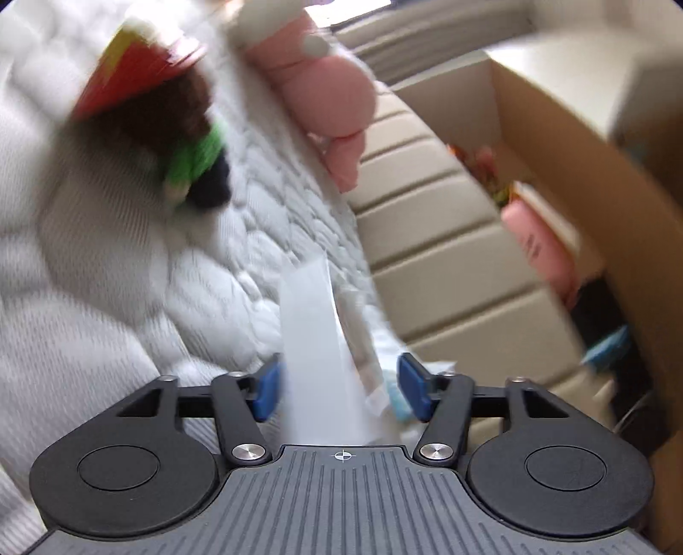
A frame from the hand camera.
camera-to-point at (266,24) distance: 16 inches
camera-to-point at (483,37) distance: 60 inches
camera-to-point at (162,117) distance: 4 inches
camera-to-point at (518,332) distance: 20 inches
